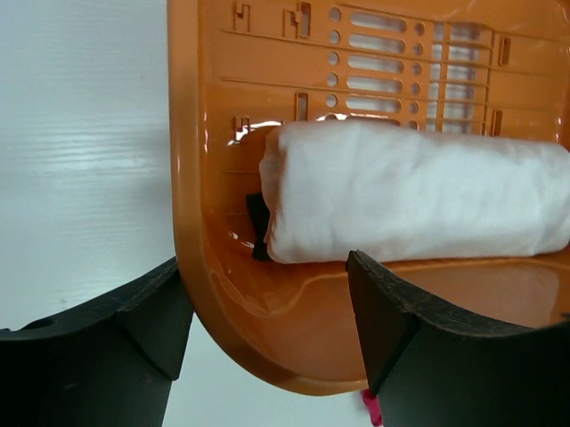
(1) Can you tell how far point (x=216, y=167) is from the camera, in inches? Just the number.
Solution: 9.4
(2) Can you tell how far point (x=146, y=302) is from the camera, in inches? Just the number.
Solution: 3.7
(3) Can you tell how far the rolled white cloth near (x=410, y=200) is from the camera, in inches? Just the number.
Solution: 9.1
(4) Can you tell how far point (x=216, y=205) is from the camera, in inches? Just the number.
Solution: 9.5
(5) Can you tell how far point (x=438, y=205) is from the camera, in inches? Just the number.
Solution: 9.4
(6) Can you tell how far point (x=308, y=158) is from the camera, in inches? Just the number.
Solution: 8.1
